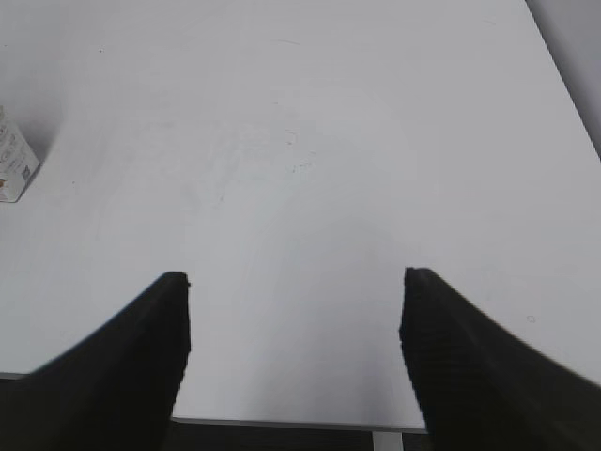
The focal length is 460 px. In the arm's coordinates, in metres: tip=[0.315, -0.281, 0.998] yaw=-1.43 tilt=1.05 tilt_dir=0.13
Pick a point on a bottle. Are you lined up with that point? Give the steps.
Bottle: pixel (11, 164)
Where the gripper would land if it went straight down: (284, 449)
Offset right in the image ≈ -0.235 m
Offset up in the image ≈ 0.220 m
Image right, in the arm's axes = (cos(yaw), sin(yaw)) = (cos(-1.43), sin(-1.43)) = (0.140, -0.990)
Image up, in the arm's axes = (-sin(yaw), cos(yaw)) = (0.990, 0.140)
Move = offset right × image right + offset up × image up = -0.235 × (0.140, -0.990) + 0.220 × (0.990, 0.140) = (0.185, 0.263) m
Goal = tip + move = (0.315, -0.281) + (0.185, 0.263) = (0.500, -0.018) m
Distance to move = √(0.185² + 0.263²) = 0.322 m
Lined up (within 0.02 m)? 0.322 ≥ 0.02, so no
